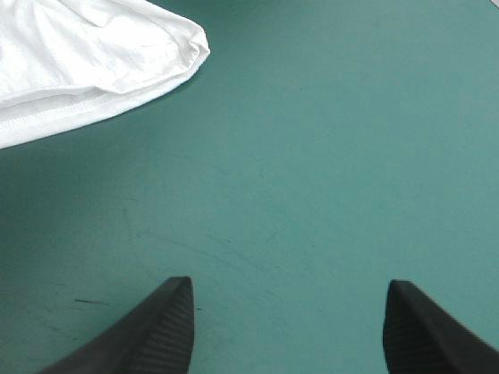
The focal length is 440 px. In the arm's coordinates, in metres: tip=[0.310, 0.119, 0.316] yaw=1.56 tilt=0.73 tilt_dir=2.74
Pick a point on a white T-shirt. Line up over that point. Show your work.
White T-shirt: at (82, 62)
Spot straight below the gripper: (184, 323)
Offset right in the picture ~ -0.097 m
Offset up in the picture ~ 0.196 m
Picture right, in the arm's axes = (cos(yaw), sin(yaw)) = (cos(1.56), sin(1.56)) = (0.011, 1.000)
Picture up, in the arm's axes = (-sin(yaw), cos(yaw)) = (-1.000, 0.011)
Move = offset right * picture right + offset up * picture up = -0.097 * (0.011, 1.000) + 0.196 * (-1.000, 0.011) = (-0.197, -0.095) m
New position = tip + move = (0.310, 0.119) + (-0.197, -0.095) = (0.113, 0.024) m
Length of the move = sqrt((-0.197)**2 + (-0.095)**2) = 0.219 m
Lined up before the move (within 0.02 m)? 0.219 >= 0.02, so no
